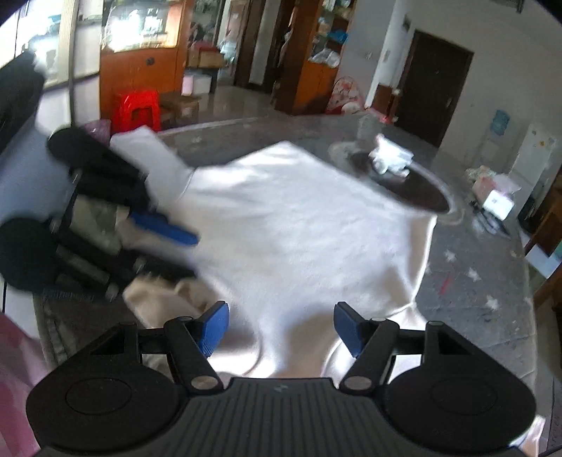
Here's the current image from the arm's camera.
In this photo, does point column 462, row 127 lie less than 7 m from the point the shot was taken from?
yes

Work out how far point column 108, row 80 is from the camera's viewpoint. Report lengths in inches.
50.4 in.

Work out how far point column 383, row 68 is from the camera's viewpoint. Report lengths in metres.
Somewhere near 2.965 m.

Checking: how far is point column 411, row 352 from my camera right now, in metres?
Estimated at 0.076 m.

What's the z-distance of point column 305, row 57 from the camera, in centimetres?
That's 267.3 cm.

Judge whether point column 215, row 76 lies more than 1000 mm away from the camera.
yes

